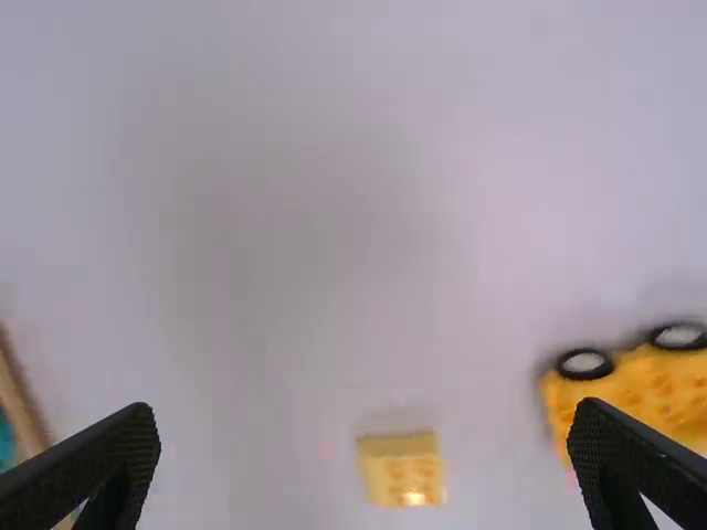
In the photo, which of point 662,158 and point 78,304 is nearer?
point 662,158

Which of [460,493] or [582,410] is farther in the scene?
[460,493]

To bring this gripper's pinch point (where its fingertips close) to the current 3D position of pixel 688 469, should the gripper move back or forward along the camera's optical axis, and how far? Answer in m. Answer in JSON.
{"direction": "back", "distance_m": 0.032}

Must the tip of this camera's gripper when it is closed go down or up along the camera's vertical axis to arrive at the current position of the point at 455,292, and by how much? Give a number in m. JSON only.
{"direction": "up", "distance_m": 0.022}

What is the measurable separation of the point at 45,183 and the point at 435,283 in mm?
212

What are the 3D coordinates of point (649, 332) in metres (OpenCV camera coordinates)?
(0.152, 0.034, 0.227)

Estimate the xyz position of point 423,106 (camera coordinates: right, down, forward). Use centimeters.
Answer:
(2.9, -7.9, 20.9)

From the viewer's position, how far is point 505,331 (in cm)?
23.1

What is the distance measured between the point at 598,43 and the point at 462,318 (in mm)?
147

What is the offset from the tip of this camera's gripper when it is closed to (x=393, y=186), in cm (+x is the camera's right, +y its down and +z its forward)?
(1.5, -7.6, 12.2)

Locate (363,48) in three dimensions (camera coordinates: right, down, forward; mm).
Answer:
(0, -105, 204)

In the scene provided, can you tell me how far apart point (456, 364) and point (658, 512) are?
0.151 meters

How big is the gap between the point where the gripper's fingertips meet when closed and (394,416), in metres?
0.159

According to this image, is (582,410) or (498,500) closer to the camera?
(582,410)

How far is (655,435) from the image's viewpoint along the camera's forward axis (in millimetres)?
73

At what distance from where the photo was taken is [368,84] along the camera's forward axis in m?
0.208

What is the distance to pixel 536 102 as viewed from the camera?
0.206 meters

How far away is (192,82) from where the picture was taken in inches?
8.30

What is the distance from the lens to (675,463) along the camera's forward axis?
0.065 m

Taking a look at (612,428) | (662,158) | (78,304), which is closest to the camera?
(612,428)

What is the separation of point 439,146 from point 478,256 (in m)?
0.060

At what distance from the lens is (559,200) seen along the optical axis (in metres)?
0.215

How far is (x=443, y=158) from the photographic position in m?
0.213

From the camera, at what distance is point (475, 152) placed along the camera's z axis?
0.212 m

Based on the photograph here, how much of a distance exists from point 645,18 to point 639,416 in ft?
0.624

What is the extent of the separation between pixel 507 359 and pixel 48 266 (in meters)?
0.257

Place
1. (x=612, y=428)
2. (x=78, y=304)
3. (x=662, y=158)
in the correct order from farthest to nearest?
(x=78, y=304)
(x=662, y=158)
(x=612, y=428)
